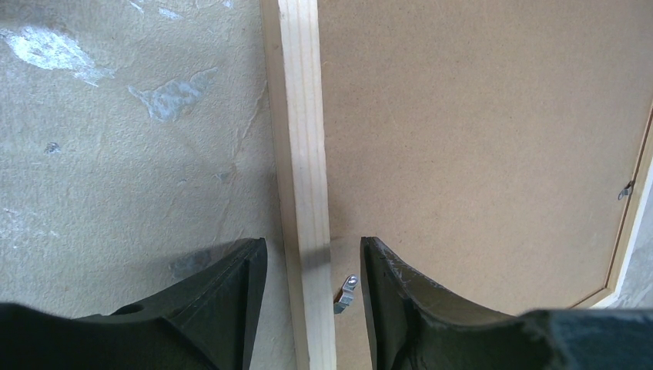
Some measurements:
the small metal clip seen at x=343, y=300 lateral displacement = Right 0.014 metres.
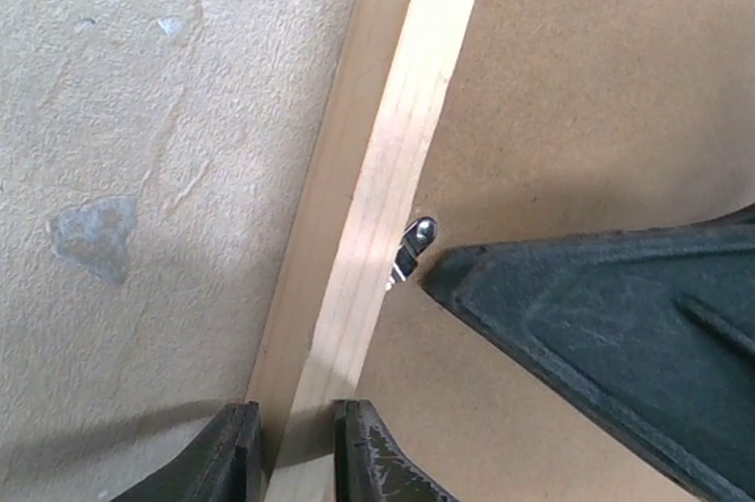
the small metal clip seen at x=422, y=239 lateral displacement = Right 0.028 metres.
